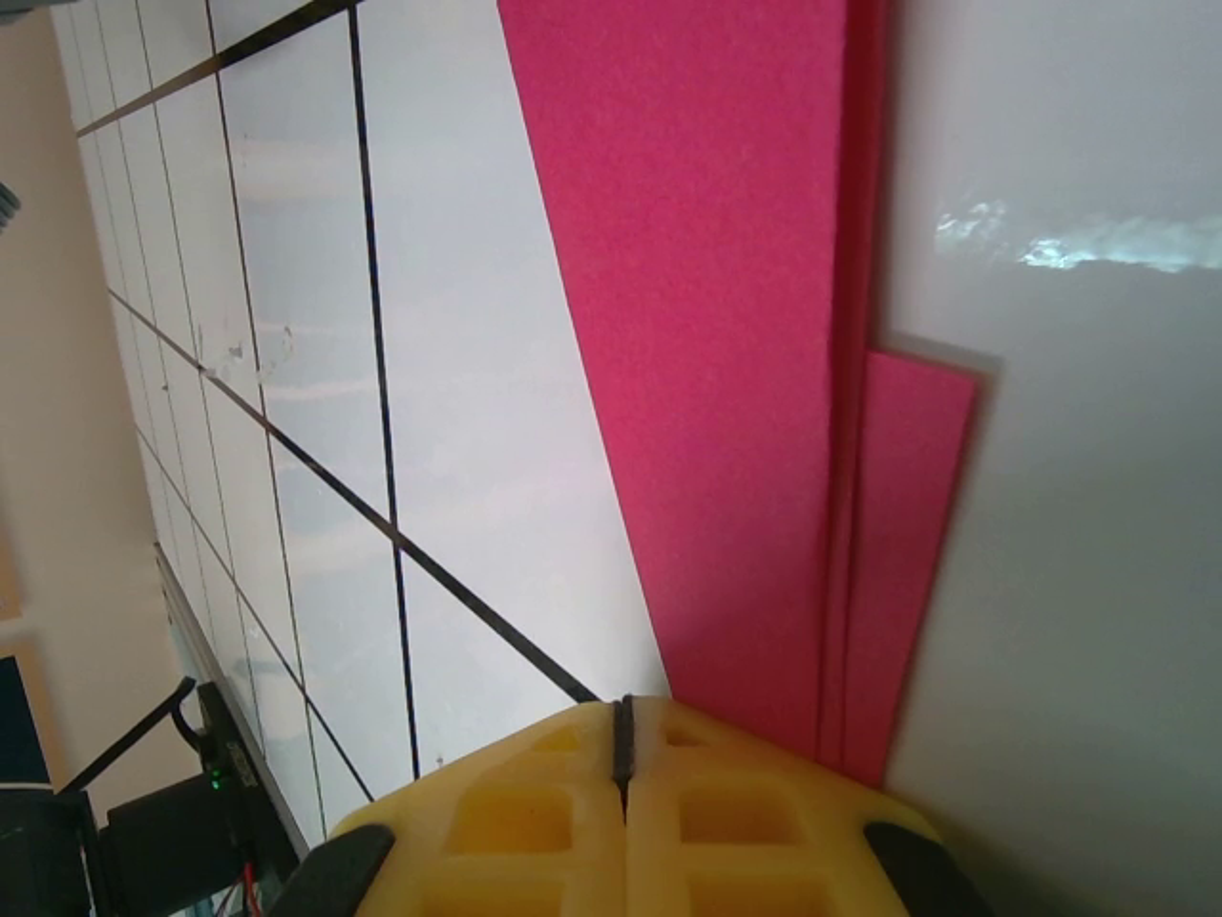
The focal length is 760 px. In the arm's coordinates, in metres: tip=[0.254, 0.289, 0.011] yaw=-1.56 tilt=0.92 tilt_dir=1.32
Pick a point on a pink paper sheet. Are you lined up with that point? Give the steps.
Pink paper sheet: at (684, 115)
Where the gripper would land, going straight down: (660, 728)
Offset right in the picture ≈ 0.010 m
Offset up in the picture ≈ 0.070 m
Picture right, in the arm's axes = (cos(yaw), sin(yaw)) = (cos(-1.56), sin(-1.56)) = (0.011, -1.000)
Picture up, in the arm's axes = (-sin(yaw), cos(yaw)) = (1.000, 0.011)
Move = offset right × picture right + offset up × picture up = 0.010 × (0.011, -1.000) + 0.070 × (1.000, 0.011) = (0.070, -0.009) m
Target = tip + move = (0.254, 0.289) + (0.070, -0.009) = (0.324, 0.280) m
Length of the move = √(0.070² + (-0.009)²) = 0.071 m
Lined up (within 0.02 m)? 0.071 ≥ 0.02, so no
